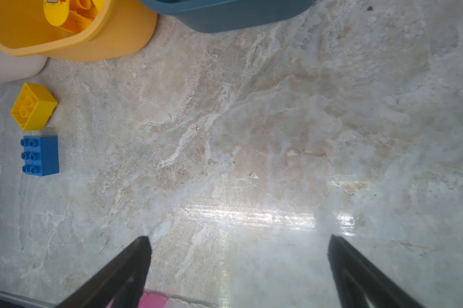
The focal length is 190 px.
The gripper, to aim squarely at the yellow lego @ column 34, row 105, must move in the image up.
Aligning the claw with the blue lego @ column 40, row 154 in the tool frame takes 250 mm left and 38 mm down.
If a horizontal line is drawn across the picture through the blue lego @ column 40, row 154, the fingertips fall below it.
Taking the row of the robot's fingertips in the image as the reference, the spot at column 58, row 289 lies below it.
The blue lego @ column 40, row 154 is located 293 mm from the end effector's fingertips.
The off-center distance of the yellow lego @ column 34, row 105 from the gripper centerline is 251 mm left.
